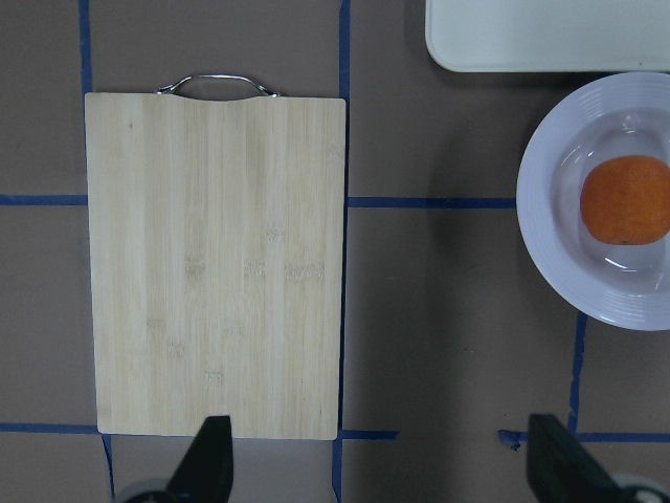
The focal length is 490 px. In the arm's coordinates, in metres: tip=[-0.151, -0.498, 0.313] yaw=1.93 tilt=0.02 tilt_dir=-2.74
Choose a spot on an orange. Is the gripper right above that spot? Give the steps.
Orange: at (624, 201)
Spot straight below the gripper: (353, 281)
Gap right in the image ≈ 0.237 m
Gap up in the image ≈ 0.072 m
Image right, in the arm's axes = (cos(yaw), sin(yaw)) = (cos(1.93), sin(1.93)) = (-0.352, 0.936)
Image up, in the arm's axes = (-sin(yaw), cos(yaw)) = (-0.936, -0.352)
Move = gap right × image right + gap up × image up = 0.237 × (-0.352, 0.936) + 0.072 × (-0.936, -0.352) = (-0.151, 0.196) m
New position = tip + move = (-0.151, -0.498) + (-0.151, 0.196) = (-0.302, -0.302) m
Length of the move = √((-0.151)² + 0.196²) = 0.247 m
Lined up (within 0.02 m)? 0.247 ≥ 0.02, so no
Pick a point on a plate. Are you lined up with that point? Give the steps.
Plate: at (618, 115)
Spot straight below the gripper: (353, 281)
Gap right in the image ≈ 0.239 m
Gap up in the image ≈ 0.148 m
Image right, in the arm's axes = (cos(yaw), sin(yaw)) = (cos(1.93), sin(1.93)) = (-0.352, 0.936)
Image up, in the arm's axes = (-sin(yaw), cos(yaw)) = (-0.936, -0.352)
Move = gap right × image right + gap up × image up = 0.239 × (-0.352, 0.936) + 0.148 × (-0.936, -0.352) = (-0.223, 0.172) m
New position = tip + move = (-0.151, -0.498) + (-0.223, 0.172) = (-0.374, -0.326) m
Length of the move = √((-0.223)² + 0.172²) = 0.282 m
Lined up (within 0.02 m)? 0.282 ≥ 0.02, so no
